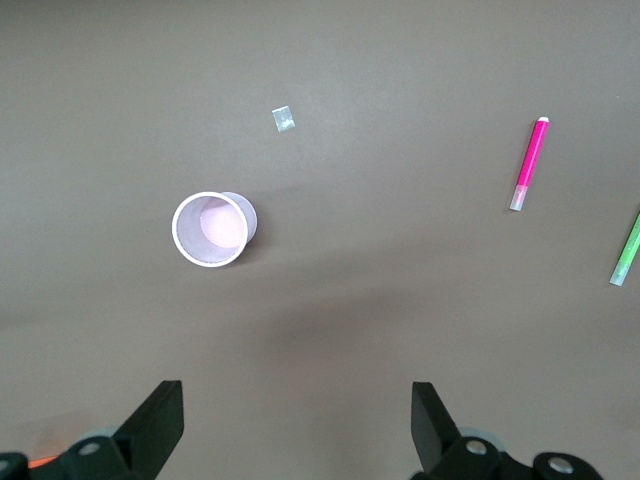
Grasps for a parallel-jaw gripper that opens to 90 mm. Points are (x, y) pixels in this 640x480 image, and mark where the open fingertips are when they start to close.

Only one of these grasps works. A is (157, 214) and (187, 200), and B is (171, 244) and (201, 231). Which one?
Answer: B

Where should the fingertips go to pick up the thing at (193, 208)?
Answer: [[162, 227], [206, 226]]

